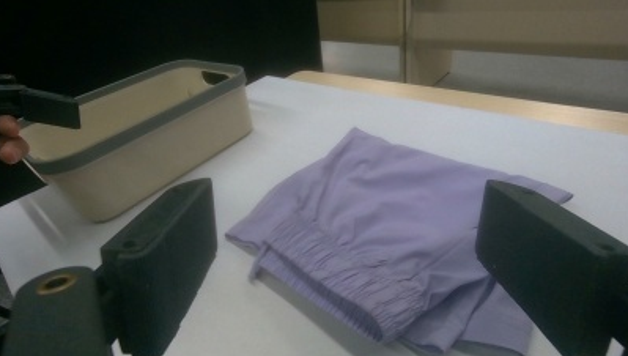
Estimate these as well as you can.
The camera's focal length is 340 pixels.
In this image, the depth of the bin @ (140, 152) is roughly 37.6cm.
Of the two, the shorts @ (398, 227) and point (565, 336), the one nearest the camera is point (565, 336).
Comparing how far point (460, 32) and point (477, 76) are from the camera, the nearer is point (460, 32).
